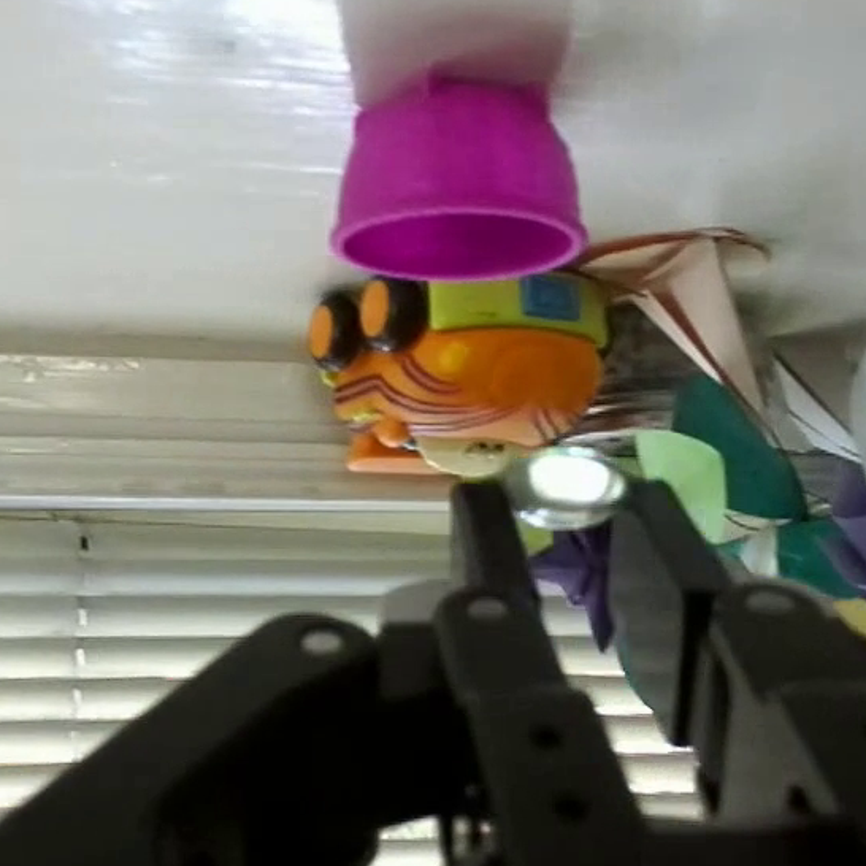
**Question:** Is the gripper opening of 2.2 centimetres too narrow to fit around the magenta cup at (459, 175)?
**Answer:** Yes.

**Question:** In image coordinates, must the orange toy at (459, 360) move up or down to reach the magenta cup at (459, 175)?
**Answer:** up

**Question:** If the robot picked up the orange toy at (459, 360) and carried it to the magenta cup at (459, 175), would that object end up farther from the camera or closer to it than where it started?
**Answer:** closer

